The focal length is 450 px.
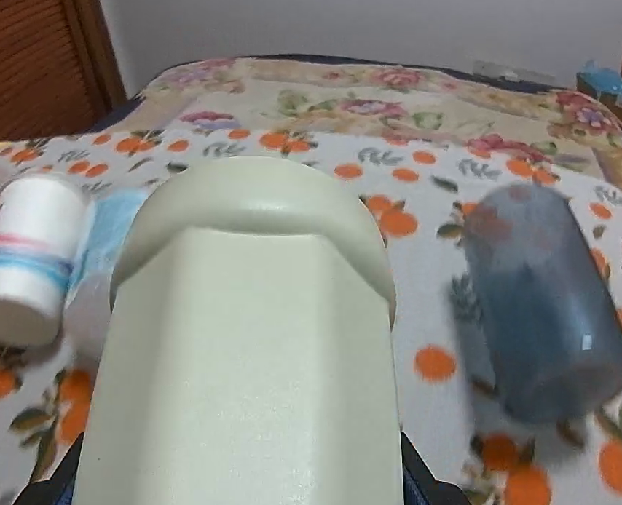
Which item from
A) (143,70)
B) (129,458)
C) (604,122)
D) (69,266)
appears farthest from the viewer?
(143,70)

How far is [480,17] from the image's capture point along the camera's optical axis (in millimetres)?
1746

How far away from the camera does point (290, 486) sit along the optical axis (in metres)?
0.069

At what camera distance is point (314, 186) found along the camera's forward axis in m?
0.116

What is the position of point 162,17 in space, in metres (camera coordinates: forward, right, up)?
(1.956, -0.684, 1.214)

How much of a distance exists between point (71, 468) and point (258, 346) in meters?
0.053

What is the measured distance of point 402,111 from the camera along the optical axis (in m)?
1.035

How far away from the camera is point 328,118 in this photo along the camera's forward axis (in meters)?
1.008

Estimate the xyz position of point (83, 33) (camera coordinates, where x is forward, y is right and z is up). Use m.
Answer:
(1.085, -0.627, 0.674)

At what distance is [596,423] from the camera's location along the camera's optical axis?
0.177 m

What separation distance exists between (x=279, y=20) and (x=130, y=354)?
85.09 inches

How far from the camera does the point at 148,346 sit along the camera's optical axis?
85mm

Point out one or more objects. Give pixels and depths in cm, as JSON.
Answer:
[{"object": "blue-grey cup", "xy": [541, 311], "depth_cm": 15.9}, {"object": "pale cream cup", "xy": [246, 450], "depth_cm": 7.3}]

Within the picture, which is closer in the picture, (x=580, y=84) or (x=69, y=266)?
(x=69, y=266)

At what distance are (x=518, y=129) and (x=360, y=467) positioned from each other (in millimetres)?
1114

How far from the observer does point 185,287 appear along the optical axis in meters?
0.092

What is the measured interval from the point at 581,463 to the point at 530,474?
0.030m

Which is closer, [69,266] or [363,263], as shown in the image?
[363,263]
